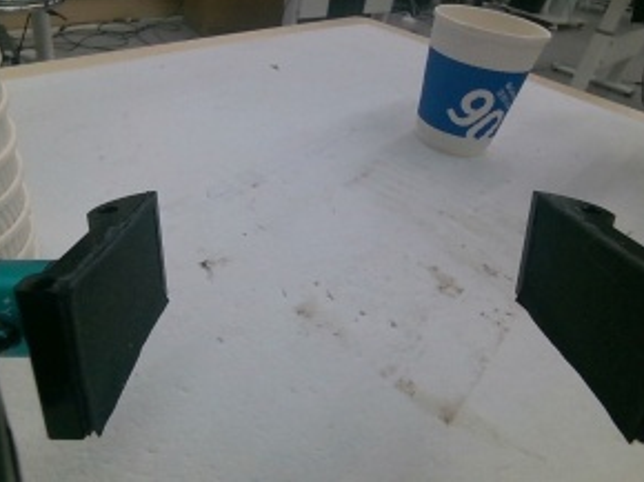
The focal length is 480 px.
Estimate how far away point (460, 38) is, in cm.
31.3
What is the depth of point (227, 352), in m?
0.186
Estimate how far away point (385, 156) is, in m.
0.340
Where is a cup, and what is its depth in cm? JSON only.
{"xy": [487, 43], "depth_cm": 30.6}
